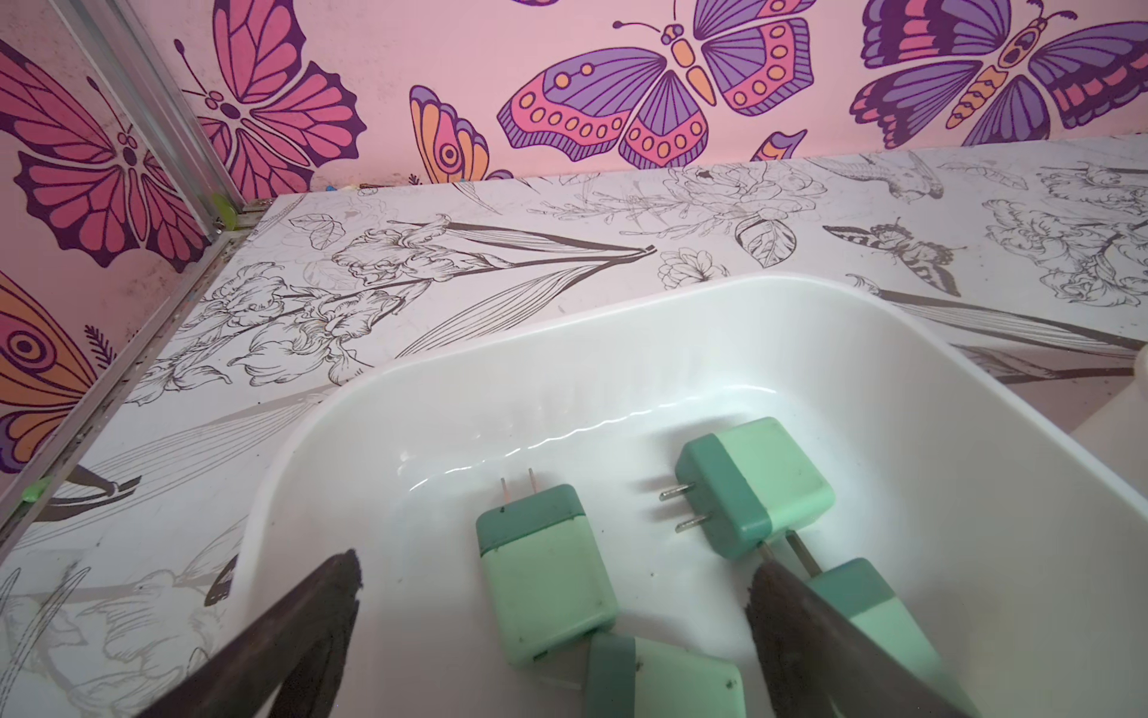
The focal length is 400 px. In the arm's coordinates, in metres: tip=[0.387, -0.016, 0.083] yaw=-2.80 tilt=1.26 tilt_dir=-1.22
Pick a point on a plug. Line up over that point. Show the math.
Plug: pixel (547, 581)
Spot straight below the gripper: (560, 636)
Gap right in the image ~ -0.004 m
Gap up in the image ~ 0.014 m
Image right, in the arm's axes = (cos(yaw), sin(yaw)) = (cos(-2.80), sin(-2.80)) = (-0.942, -0.335)
Image up, in the arm's axes = (-sin(yaw), cos(yaw)) = (0.335, -0.942)
Move = gap right * image right + gap up * image up = -0.004 * (-0.942, -0.335) + 0.014 * (0.335, -0.942) = (0.008, -0.012) m
Target = tip + move = (0.387, -0.016) + (0.008, -0.012) = (0.395, -0.028) m
Length of the move = sqrt(0.008**2 + (-0.012)**2) = 0.014 m
Lined up to begin with (within 0.02 m)? 0.014 < 0.02, so yes
